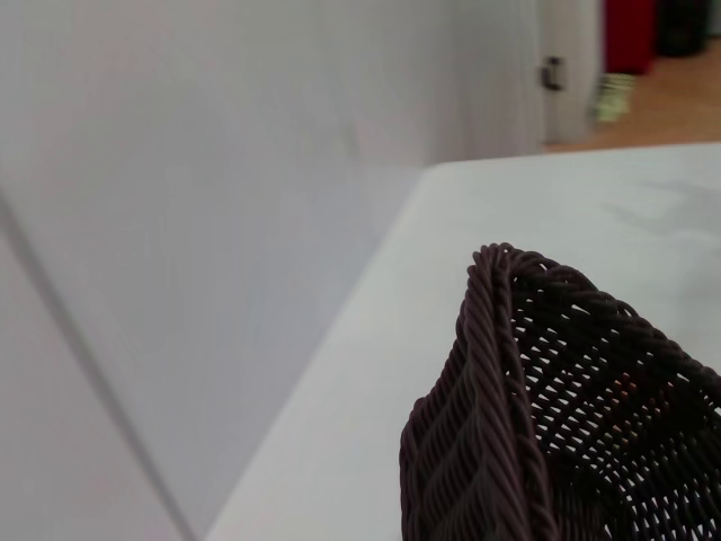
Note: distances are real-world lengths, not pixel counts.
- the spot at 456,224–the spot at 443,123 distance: 32 cm.
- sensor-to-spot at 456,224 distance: 83 cm.
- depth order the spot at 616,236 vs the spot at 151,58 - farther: The spot at 616,236.
